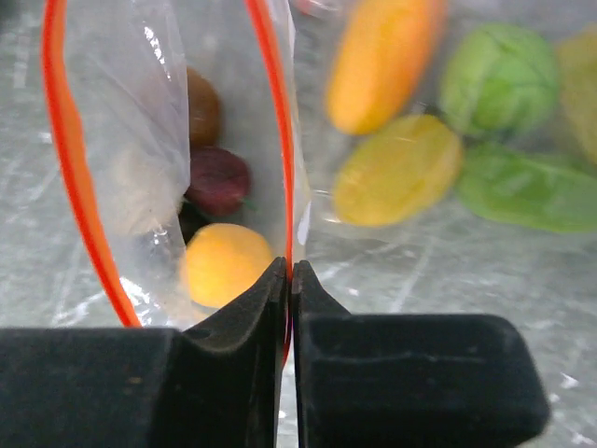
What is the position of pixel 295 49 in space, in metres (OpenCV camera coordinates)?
(-0.009, -0.143, 0.304)

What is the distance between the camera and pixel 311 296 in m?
0.101

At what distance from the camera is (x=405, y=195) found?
0.241m

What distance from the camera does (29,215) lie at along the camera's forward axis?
1.294 feet

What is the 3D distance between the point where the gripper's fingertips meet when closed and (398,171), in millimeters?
120

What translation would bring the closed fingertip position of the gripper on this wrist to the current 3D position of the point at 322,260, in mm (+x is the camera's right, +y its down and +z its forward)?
(17, 16, 157)

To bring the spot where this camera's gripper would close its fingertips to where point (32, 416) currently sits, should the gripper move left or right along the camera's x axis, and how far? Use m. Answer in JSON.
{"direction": "left", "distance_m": 0.019}

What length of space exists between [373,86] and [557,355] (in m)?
0.231

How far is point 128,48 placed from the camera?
0.351 metres

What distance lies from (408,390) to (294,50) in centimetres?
31.5

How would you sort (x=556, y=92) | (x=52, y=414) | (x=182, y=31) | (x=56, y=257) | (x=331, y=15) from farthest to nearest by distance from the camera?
(x=56, y=257), (x=182, y=31), (x=331, y=15), (x=556, y=92), (x=52, y=414)

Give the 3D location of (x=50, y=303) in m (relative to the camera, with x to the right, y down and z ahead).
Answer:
(-0.275, 0.089, 0.392)

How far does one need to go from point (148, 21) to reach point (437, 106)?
0.917 ft

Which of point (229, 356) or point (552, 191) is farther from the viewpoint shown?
point (552, 191)

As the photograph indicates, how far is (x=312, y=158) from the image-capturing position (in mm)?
305

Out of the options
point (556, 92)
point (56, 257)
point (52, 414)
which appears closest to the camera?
point (52, 414)

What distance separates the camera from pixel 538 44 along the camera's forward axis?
8.21 inches

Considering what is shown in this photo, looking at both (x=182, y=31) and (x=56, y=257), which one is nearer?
(x=182, y=31)

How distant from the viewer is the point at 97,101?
36.3 cm

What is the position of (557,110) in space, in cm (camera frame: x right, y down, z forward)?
(15.0, -6.6, 21.6)

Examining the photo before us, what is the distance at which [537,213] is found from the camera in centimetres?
21.9

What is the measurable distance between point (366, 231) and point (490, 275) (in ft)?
0.320

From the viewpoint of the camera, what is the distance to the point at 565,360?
261 millimetres

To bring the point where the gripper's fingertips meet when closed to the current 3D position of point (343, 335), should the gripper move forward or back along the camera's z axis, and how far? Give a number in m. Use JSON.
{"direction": "back", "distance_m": 0.115}

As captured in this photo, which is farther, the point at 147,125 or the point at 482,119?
the point at 147,125

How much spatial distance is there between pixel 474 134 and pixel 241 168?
17.4cm
